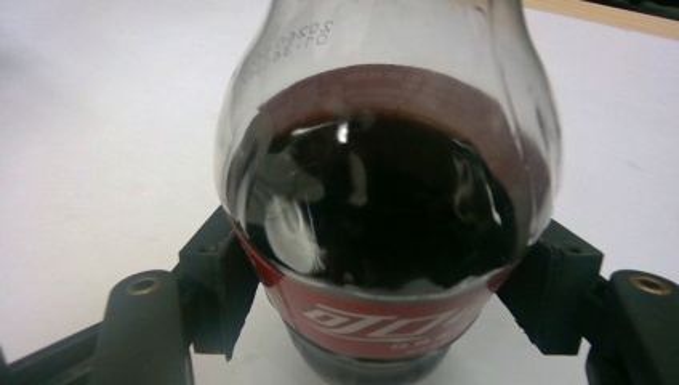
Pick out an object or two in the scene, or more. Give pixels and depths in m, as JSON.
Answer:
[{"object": "bottle", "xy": [385, 185], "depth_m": 0.062}]

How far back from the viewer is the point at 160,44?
0.328 metres

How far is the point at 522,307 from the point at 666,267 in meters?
0.148

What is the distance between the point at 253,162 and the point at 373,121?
2.4 centimetres

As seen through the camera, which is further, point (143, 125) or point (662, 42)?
point (662, 42)

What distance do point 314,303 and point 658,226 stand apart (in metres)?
0.215

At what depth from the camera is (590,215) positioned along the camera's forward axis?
19.3cm

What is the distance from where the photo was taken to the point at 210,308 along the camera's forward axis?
0.074 meters

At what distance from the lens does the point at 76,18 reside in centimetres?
36.8

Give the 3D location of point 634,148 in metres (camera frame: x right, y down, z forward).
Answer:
(0.190, -0.028, 0.222)

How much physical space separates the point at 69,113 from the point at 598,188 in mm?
373

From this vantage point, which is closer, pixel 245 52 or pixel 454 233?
pixel 454 233

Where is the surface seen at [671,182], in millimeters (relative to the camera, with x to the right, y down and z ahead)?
(197, -6, 204)

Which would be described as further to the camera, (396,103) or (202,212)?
(202,212)

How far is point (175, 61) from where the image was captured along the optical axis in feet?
1.009

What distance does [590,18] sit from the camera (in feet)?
1.128

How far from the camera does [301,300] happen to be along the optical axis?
0.217ft

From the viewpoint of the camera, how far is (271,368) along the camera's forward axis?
152 mm
